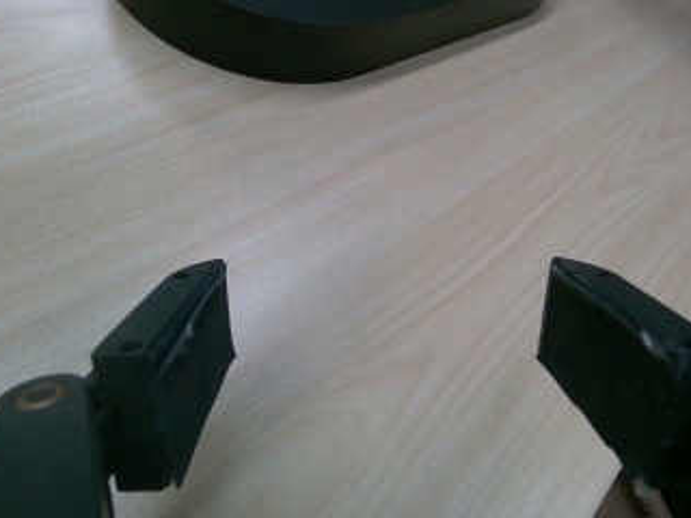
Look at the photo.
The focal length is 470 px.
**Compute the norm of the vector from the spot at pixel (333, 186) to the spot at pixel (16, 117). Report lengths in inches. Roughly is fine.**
4 in

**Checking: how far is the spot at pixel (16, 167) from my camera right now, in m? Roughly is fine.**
0.15 m

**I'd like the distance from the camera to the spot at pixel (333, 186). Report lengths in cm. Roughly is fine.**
18 cm

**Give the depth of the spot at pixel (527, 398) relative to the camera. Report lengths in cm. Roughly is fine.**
16 cm

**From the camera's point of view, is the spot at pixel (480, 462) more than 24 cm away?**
no

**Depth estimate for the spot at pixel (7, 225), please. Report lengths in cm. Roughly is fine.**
14 cm

